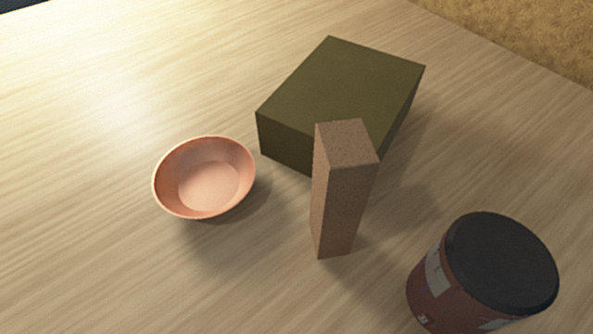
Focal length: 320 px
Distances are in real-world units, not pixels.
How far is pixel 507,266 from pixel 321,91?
0.248 m

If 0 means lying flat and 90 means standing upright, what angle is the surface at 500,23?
90°

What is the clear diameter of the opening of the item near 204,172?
0.111 m

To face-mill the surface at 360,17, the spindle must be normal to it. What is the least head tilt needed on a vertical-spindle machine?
0°

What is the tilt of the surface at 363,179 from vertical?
0°

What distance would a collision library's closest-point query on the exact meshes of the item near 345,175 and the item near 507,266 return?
0.060 m

